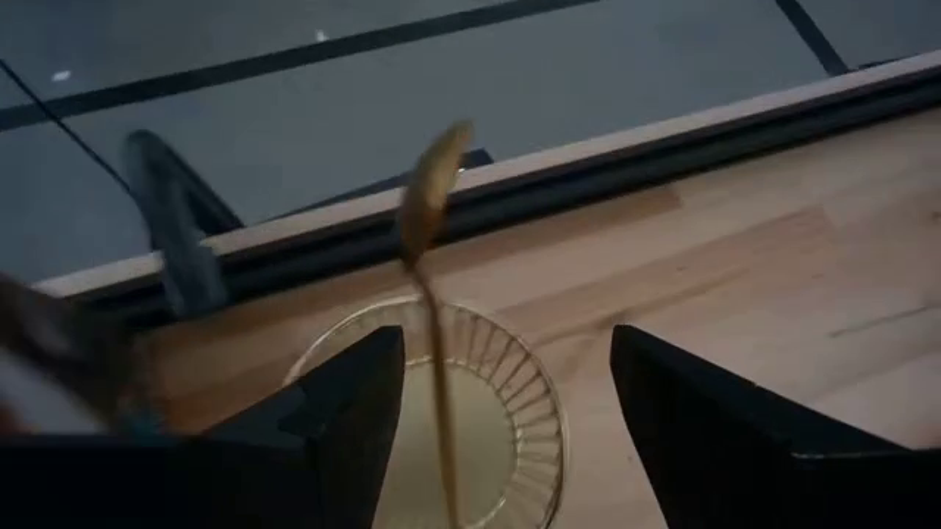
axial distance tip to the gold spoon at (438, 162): 18 millimetres
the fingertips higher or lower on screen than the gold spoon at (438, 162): lower
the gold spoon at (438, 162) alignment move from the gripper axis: 18 millimetres to the left and 40 millimetres up
